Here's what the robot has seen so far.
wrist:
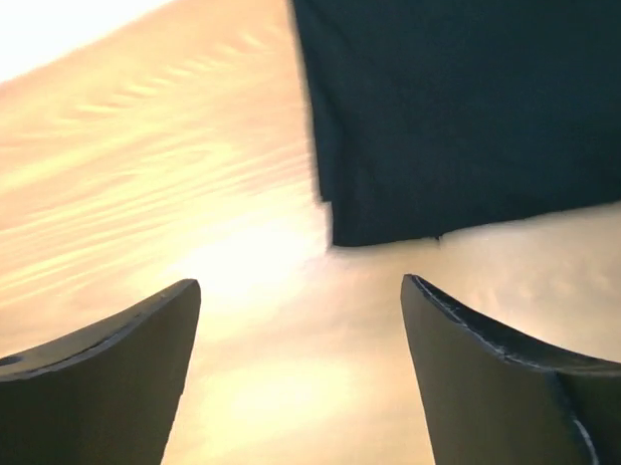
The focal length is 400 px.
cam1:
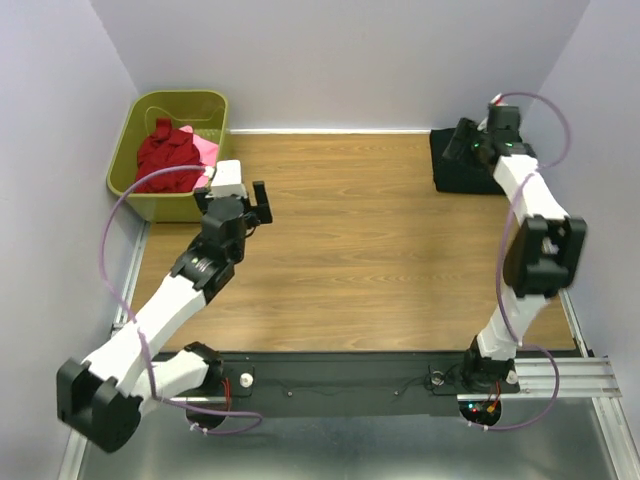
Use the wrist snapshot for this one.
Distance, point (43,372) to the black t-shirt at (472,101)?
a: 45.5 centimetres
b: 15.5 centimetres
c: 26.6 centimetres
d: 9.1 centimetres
c
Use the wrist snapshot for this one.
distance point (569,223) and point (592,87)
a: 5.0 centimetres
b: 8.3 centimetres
b
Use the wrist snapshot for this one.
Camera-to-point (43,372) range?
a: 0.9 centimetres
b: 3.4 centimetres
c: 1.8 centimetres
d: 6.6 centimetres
d
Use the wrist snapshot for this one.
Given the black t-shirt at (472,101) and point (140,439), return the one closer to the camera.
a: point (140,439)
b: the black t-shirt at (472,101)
a
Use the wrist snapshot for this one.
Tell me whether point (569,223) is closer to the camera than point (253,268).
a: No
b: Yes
b
